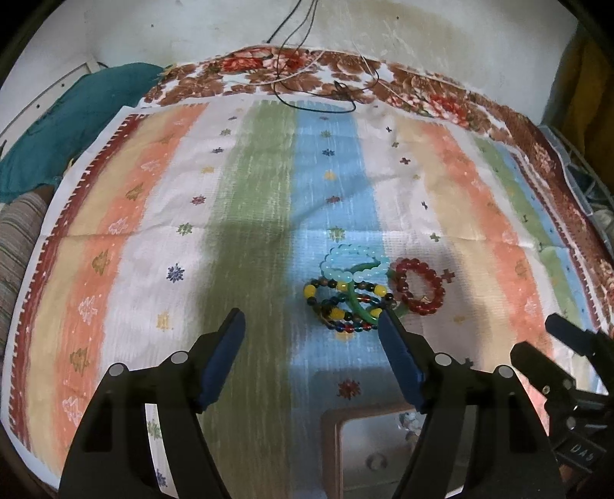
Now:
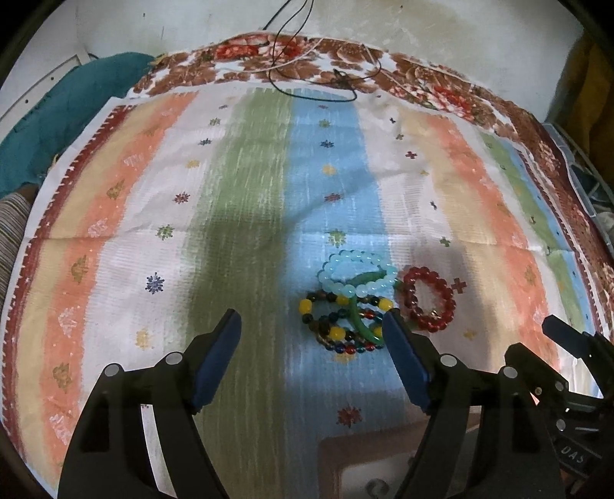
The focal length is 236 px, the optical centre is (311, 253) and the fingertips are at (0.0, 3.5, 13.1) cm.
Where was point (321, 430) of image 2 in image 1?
[323, 401]
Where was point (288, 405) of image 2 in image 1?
[294, 378]
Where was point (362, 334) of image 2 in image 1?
[360, 315]
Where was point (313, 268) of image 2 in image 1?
[316, 259]
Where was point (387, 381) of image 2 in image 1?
[382, 359]
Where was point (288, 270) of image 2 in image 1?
[295, 261]
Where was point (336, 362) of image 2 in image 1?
[337, 340]
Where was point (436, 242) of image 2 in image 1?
[426, 238]
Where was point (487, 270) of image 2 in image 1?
[476, 263]
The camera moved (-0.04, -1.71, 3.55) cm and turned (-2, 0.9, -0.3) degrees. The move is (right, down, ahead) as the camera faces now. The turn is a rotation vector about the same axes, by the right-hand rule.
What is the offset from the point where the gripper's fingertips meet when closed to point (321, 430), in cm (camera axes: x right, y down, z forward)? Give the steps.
In image 1: (323, 401)
Lens distortion: too large to triangulate
Estimated depth ≈ 15.5 cm
Right of the camera ≈ 0.8 cm
Down from the camera ≈ 14.6 cm
From the fingertips = (right, down, depth) − fingertips = (0.8, 14.6, 15.5) − (0.0, 3.5, 13.1) = (0.8, 11.1, 2.4) cm
Between the fingers? no
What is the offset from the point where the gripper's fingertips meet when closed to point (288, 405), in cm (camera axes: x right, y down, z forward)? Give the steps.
In image 1: (294, 378)
Lens distortion: too large to triangulate
Estimated depth ≈ 16.3 cm
Right of the camera ≈ -1.9 cm
Down from the camera ≈ 12.3 cm
From the fingertips = (right, down, depth) − fingertips = (-1.9, 12.3, 16.3) − (0.0, 3.5, 13.1) = (-1.9, 8.8, 3.2) cm
Between the fingers? no
